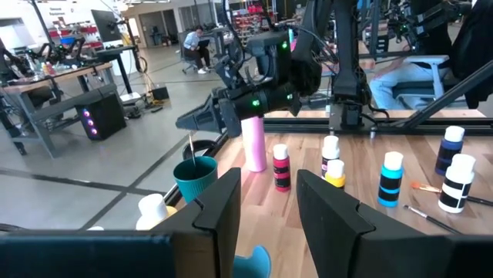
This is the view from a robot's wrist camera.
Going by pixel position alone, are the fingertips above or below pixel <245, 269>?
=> above
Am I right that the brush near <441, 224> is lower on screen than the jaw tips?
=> yes
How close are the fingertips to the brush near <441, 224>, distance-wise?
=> 43.3 cm
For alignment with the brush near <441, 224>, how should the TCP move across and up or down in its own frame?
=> right by 30.1 cm and down by 20.7 cm
